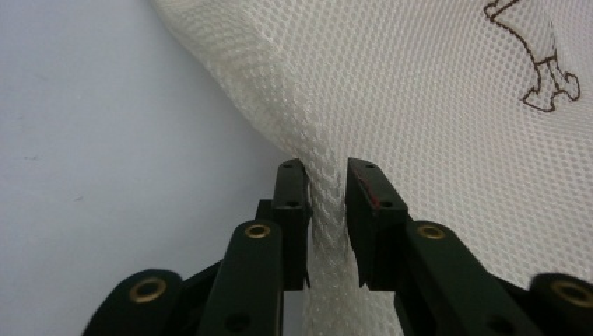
which is deeper the point at [397, 242] or the point at [202, 93]

point at [202, 93]

which is deeper the point at [137, 38] or the point at [534, 235]

point at [137, 38]

What is the depth value of the point at [504, 147] (m)? Digits only.

0.155

How far back from the lens is the point at [369, 77] (m)? Digits only.

0.157

Find the distance between the point at [214, 189] and the camera. (Unit: m) Digits only.

0.137

How far are the point at [202, 93] and the point at [534, 235] from each other (m)? Digits only.

0.165

Now find how far the point at [397, 242] is from the point at [137, 38]. (Unit: m) Digits only.

0.180

